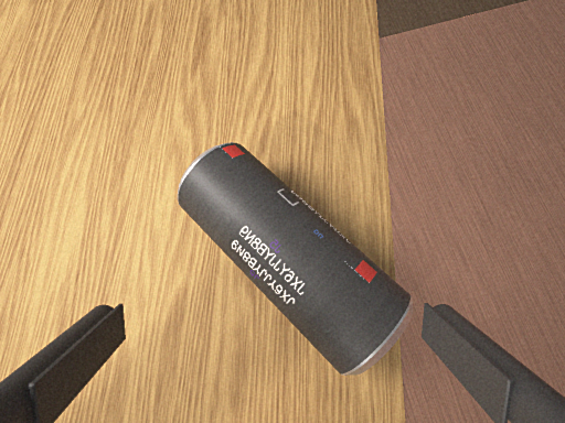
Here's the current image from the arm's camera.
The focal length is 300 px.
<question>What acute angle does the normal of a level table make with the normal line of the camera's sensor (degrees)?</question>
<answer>18</answer>
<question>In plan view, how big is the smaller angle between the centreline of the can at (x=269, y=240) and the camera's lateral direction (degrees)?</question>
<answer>45</answer>
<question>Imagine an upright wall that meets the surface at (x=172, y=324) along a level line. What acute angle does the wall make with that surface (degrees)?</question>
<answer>90</answer>
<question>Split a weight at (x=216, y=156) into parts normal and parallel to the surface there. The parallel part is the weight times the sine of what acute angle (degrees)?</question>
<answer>16</answer>
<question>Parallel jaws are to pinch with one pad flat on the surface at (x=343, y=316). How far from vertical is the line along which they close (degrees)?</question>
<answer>15</answer>
